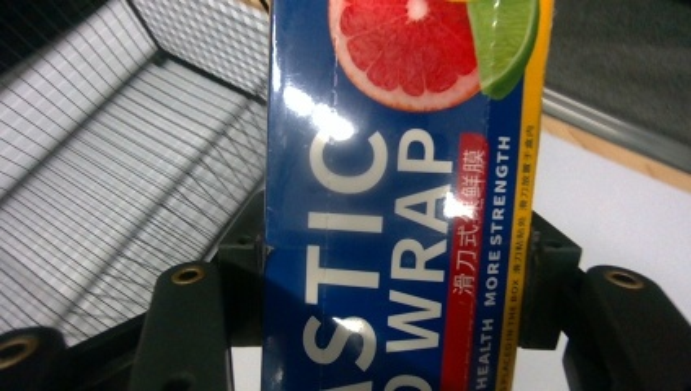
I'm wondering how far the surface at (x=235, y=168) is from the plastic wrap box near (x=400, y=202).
30.6 centimeters
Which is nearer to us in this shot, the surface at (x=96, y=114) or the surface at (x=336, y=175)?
the surface at (x=336, y=175)
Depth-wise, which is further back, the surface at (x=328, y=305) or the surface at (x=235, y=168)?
the surface at (x=235, y=168)
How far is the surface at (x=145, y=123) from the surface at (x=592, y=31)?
144.9 centimeters
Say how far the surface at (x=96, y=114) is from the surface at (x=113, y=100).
2.3 centimeters
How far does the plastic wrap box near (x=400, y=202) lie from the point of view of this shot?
6.3 centimeters
